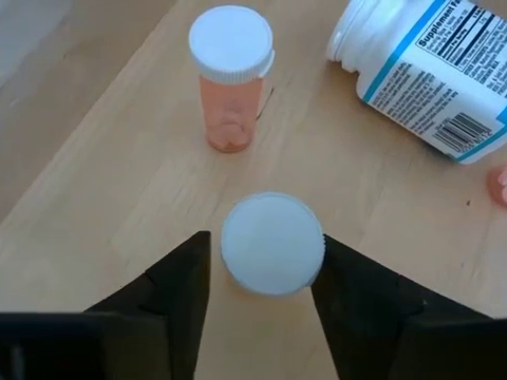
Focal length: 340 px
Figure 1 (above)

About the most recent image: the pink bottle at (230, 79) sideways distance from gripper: left by 0.9cm
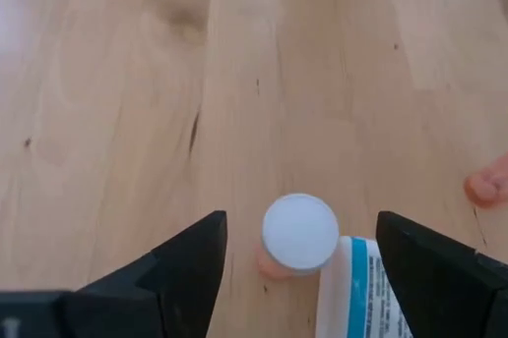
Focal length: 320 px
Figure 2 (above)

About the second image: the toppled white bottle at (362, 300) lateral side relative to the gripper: right
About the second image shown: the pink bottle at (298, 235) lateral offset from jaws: left by 0.2cm
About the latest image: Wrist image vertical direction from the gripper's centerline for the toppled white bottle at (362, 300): down
